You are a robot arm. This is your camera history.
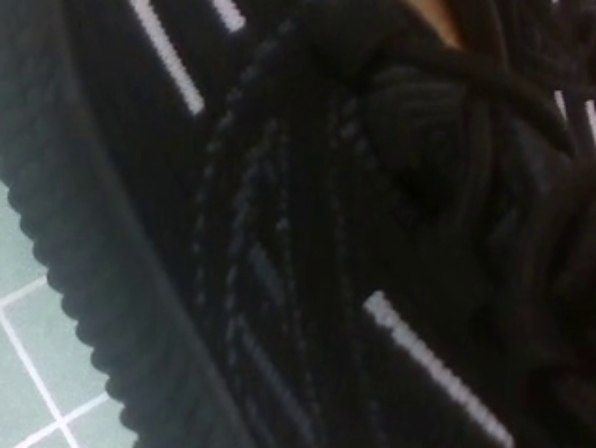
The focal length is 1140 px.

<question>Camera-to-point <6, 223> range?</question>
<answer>42.2 cm.</answer>
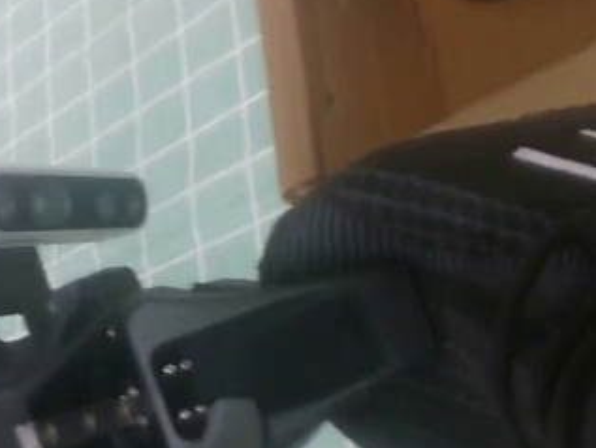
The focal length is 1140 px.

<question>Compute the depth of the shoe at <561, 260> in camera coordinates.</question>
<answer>25.1 cm.</answer>
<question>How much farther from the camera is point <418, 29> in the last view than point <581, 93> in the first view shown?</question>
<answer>11.8 cm.</answer>
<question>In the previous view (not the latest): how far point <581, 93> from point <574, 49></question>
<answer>1.8 cm.</answer>
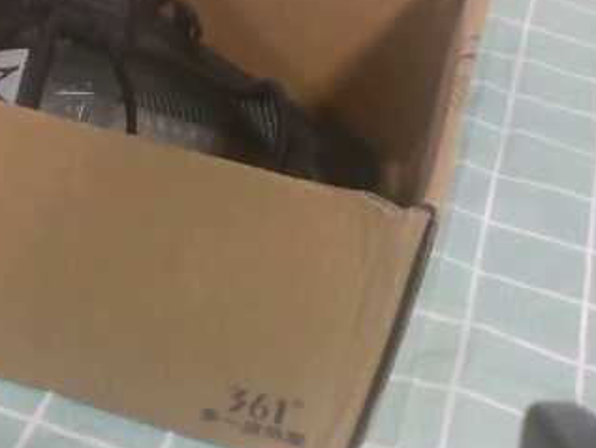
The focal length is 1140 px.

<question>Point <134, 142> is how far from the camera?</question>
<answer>33.2 cm.</answer>
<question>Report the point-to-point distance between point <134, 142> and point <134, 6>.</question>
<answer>17.7 cm.</answer>
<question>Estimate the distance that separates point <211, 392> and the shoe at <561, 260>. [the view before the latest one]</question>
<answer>9.0 cm.</answer>
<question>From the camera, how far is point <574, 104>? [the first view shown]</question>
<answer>49.0 cm.</answer>
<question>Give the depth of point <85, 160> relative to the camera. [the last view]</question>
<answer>33.9 cm.</answer>
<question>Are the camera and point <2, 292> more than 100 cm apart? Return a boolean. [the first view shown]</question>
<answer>False</answer>
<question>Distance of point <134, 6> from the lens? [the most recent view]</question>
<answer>49.3 cm.</answer>
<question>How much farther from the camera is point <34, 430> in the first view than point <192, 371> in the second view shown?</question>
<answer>12.3 cm.</answer>
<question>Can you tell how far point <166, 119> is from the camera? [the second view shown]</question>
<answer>79.2 cm.</answer>
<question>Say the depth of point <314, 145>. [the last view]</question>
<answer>51.0 cm.</answer>
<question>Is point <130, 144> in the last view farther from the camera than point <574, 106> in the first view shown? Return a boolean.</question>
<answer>False</answer>
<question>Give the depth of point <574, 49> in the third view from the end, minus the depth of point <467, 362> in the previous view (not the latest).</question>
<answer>21.6 cm.</answer>
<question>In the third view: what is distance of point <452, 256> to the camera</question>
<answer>53.9 cm.</answer>
